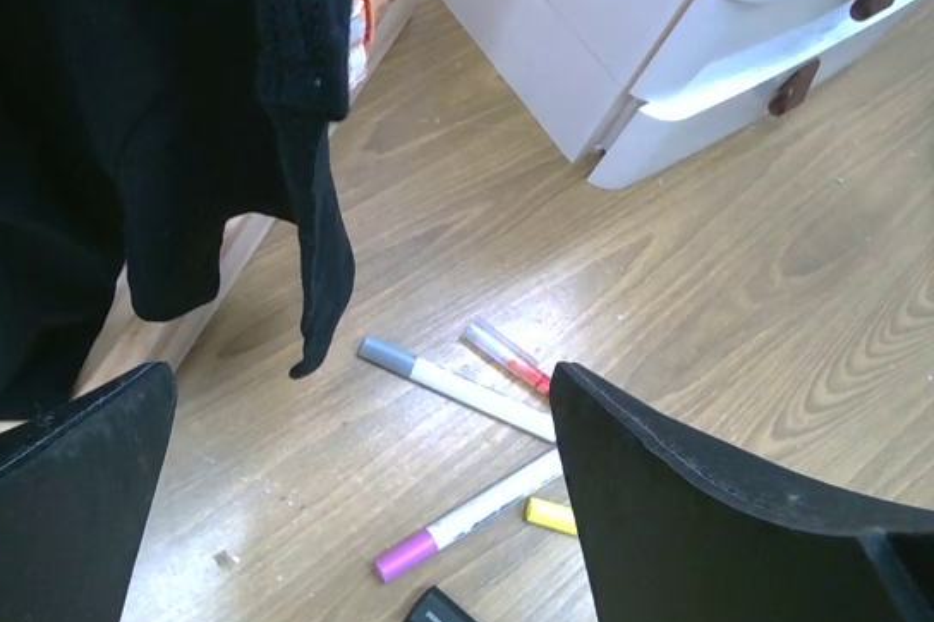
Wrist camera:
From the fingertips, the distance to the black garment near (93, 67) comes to 10.8 centimeters.
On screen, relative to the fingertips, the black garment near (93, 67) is higher.
